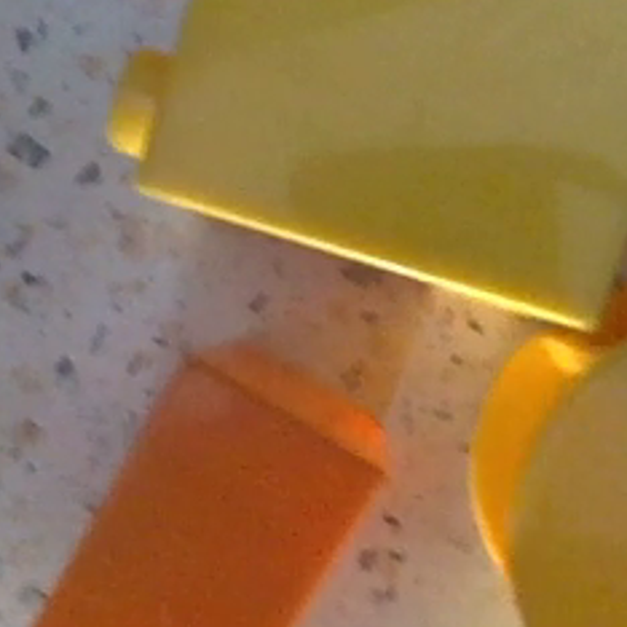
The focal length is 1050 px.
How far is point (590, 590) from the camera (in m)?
0.08
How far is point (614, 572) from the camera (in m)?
0.08
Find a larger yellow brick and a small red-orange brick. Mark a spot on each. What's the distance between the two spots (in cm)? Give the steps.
Larger yellow brick: pixel (430, 71), depth ≈ 8.1 cm
Small red-orange brick: pixel (202, 596), depth ≈ 8.7 cm
Difference in the image plane ≈ 4.5 cm
Depth difference = 8.7 − 8.1 = 0.6 cm
Straight-line distance = √(difference in the image plane² + depth difference²) = √(4.5² + 0.6²) = 4.5 cm
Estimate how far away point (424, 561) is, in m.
0.11
